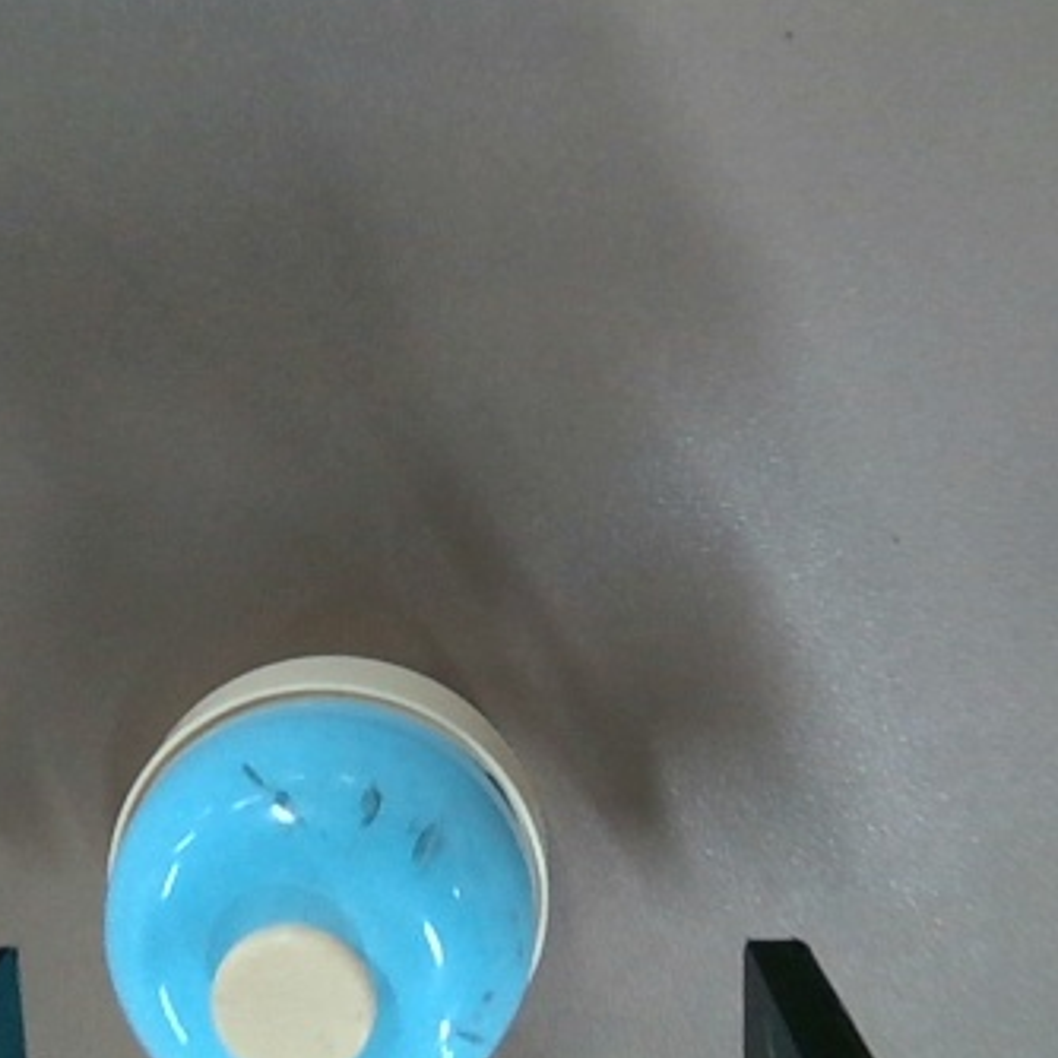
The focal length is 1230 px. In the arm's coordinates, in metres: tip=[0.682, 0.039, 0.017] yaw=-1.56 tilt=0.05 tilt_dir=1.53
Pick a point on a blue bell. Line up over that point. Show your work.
Blue bell: at (327, 901)
Spot straight below the gripper: (382, 964)
Error right in the image: about -0.005 m
Error up in the image: about 0.016 m
Image right, in the arm's axes = (cos(yaw), sin(yaw)) = (cos(-1.56), sin(-1.56)) = (0.011, -1.000)
Image up, in the arm's axes = (-sin(yaw), cos(yaw)) = (1.000, 0.011)
Move = error right * image right + error up * image up = -0.005 * (0.011, -1.000) + 0.016 * (1.000, 0.011) = (0.016, 0.005) m
Goal = tip + move = (0.682, 0.039) + (0.016, 0.005) = (0.698, 0.044) m
Length of the move = sqrt(0.016^2 + 0.005^2) = 0.017 m
Lined up before the move (within 0.02 m)? 0.017 < 0.02, so yes
